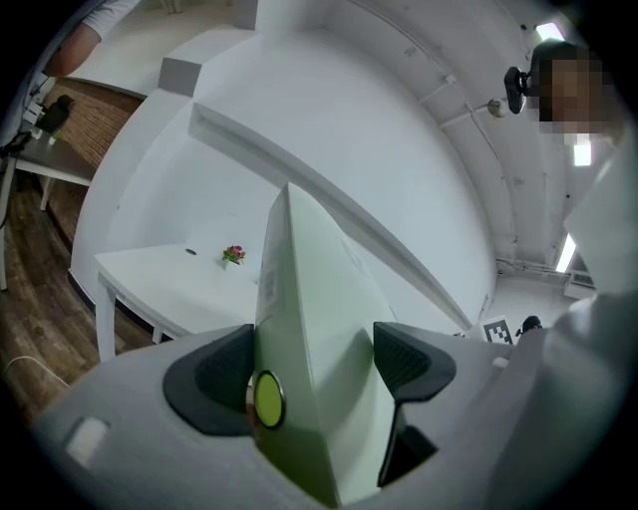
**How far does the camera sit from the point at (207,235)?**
Around 78.3 centimeters.

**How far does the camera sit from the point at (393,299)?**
Around 132.9 centimeters.

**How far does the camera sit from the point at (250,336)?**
Around 7.3 centimeters.

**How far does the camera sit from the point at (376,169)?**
Around 93.8 centimeters.

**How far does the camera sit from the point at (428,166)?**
Around 114.7 centimeters.

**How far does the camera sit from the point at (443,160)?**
Around 124.9 centimeters.

